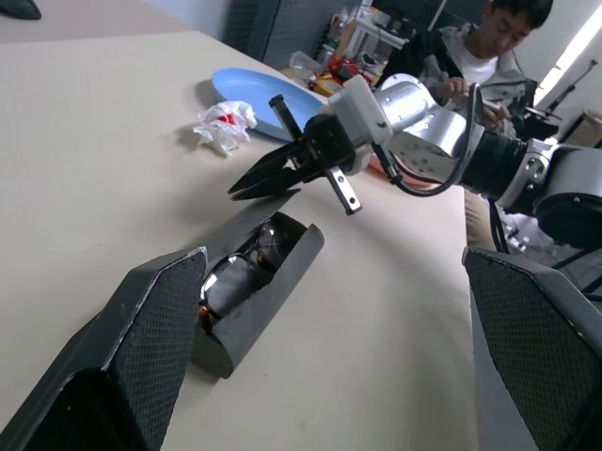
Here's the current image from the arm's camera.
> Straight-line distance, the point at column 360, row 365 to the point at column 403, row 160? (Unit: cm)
~21.0 centimeters.
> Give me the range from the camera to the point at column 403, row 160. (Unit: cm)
~37.7 centimeters.
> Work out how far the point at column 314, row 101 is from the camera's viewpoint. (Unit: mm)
~626 millimeters.
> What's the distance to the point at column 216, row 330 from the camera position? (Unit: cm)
~19.4 centimeters.
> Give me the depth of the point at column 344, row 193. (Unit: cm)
~30.4 centimeters.
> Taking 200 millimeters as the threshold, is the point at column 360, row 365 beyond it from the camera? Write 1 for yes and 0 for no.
1
